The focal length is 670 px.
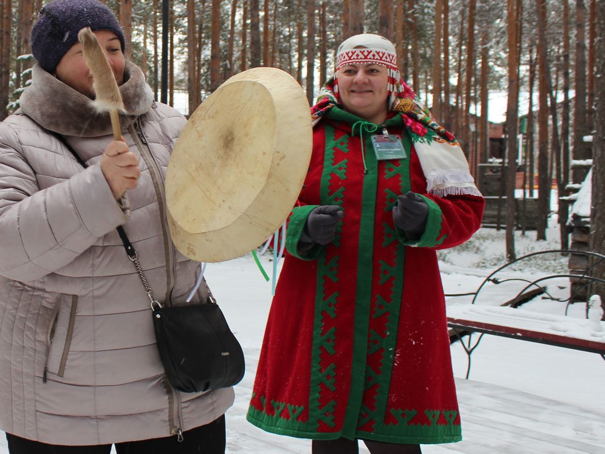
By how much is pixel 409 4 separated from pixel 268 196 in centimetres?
2166

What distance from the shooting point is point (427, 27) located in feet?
75.3

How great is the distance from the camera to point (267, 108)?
5.27ft

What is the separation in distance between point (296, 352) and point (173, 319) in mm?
703

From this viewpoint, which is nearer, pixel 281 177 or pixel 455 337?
pixel 281 177

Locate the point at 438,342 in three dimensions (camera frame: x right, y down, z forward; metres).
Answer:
(0.44, 0.38, 2.23)

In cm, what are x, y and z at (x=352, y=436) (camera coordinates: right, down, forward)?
(16, 66, 215)

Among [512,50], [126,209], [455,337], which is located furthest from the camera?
[512,50]

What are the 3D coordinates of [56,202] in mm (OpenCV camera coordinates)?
(-532, -53, 1429)

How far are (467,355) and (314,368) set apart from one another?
149 inches

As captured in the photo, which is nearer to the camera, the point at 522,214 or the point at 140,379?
the point at 140,379

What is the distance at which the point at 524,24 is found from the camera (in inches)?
916

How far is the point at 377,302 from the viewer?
218 centimetres

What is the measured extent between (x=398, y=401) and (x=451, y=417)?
0.19 m

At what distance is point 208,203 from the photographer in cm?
159

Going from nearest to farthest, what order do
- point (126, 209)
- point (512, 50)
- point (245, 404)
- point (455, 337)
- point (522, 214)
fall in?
point (126, 209) < point (245, 404) < point (455, 337) < point (512, 50) < point (522, 214)

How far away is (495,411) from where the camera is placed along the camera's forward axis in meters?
4.17

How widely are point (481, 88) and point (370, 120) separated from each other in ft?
56.1

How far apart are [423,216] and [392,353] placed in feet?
1.51

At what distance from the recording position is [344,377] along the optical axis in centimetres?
217

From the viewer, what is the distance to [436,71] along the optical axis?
1671cm

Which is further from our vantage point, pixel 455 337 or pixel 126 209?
pixel 455 337

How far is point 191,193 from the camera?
162 centimetres
